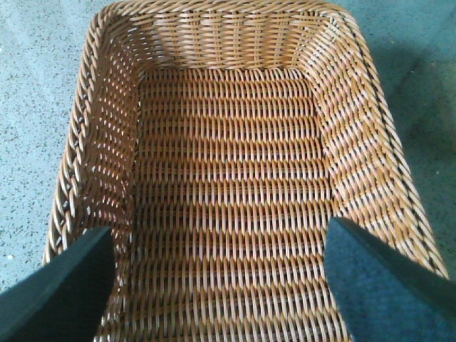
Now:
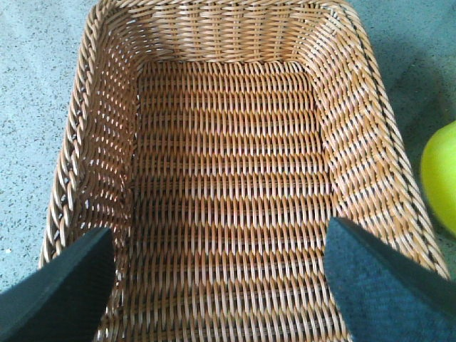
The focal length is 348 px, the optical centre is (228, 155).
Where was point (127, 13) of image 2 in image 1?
[129, 21]
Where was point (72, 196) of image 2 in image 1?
[74, 202]
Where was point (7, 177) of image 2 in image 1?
[9, 183]
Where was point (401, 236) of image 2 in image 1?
[402, 242]
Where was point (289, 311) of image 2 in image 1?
[291, 317]
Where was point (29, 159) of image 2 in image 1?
[31, 166]
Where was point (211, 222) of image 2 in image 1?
[213, 228]
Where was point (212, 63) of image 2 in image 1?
[213, 70]
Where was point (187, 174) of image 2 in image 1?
[188, 180]
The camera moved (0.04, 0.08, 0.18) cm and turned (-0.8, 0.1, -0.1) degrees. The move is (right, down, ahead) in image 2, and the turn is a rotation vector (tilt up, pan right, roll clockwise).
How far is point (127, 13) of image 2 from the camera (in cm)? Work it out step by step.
Same point in image 1: (129, 21)
Lens distortion: small
Corrected for the turn = (129, 21) rotated by (0.8, -0.1, 0.1) degrees = (128, 15)
Shift in y = 15 - 13 = 2 px, too small to triangulate
Depth by eye ~ 32.3 cm
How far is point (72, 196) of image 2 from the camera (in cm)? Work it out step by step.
Same point in image 1: (74, 202)
Lens distortion: small
Corrected for the turn = (74, 202) rotated by (0.8, -0.1, 0.1) degrees = (73, 197)
Shift in x = 73 - 72 = 1 px, too small to triangulate
Depth by eye ~ 22.8 cm
